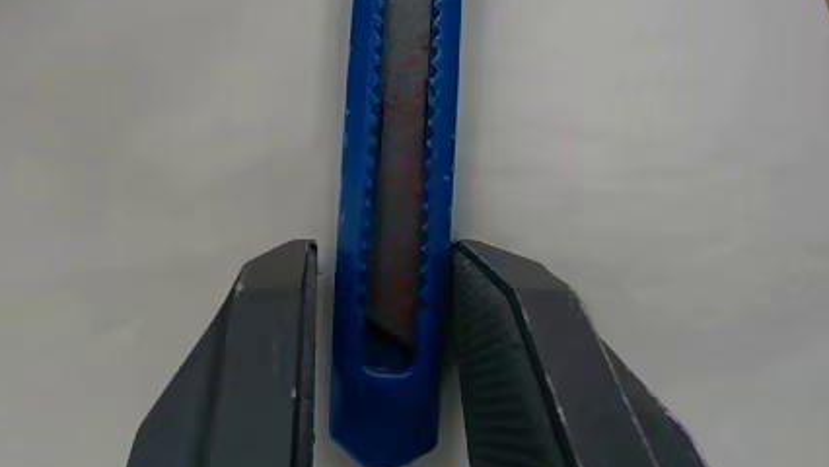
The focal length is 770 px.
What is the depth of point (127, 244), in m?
0.102
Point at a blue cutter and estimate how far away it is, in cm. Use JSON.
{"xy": [401, 96], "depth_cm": 9.9}
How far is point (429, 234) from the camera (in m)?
0.095
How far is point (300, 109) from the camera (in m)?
0.102
